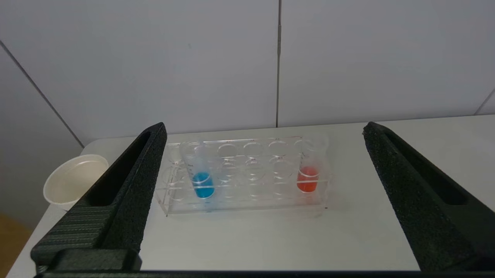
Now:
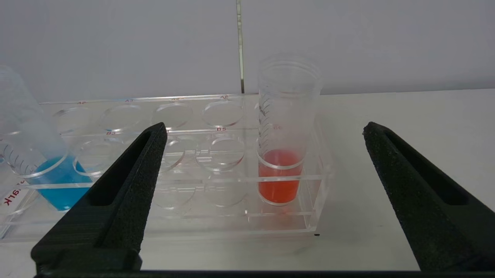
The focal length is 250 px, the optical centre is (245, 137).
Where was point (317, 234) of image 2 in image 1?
[326, 208]
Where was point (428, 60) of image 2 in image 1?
[397, 100]
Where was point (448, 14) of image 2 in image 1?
[405, 77]
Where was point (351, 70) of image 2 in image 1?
[347, 107]
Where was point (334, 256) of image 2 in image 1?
[335, 219]
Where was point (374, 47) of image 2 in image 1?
[361, 94]
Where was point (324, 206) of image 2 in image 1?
[330, 194]
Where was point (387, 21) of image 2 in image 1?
[368, 81]
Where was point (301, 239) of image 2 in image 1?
[317, 211]
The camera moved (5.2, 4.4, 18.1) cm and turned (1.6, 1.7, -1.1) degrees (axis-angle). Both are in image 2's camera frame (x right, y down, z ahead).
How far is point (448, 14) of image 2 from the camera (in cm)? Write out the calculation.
Same point in image 1: (405, 77)
Lens distortion: small
Corrected for the turn = (405, 77) rotated by (-1.6, -1.7, 1.1) degrees = (395, 88)
Parallax in y = 88 - 14 = 74 px
Pixels from centre = 88 - 137 = -49 px
Depth = (focal length * move down - pixels from centre * move ahead) / parallax = (250 * 4.4 - (-49) * 18.1) / 74 = (1100 - (-886.9)) / 74 = 1986.9 / 74 = 26.9 cm
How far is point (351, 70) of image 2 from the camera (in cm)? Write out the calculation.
Same point in image 1: (347, 107)
Lens distortion: small
Corrected for the turn = (347, 107) rotated by (-1.6, -1.7, 1.1) degrees = (339, 116)
Parallax in y = 116 - 70 = 46 px
Pixels from centre = 116 - 137 = -21 px
Depth = (focal length * move down - pixels from centre * move ahead) / parallax = (250 * 4.4 - (-21) * 18.1) / 46 = (1100 - (-380.1)) / 46 = 1480.1 / 46 = 32.2 cm
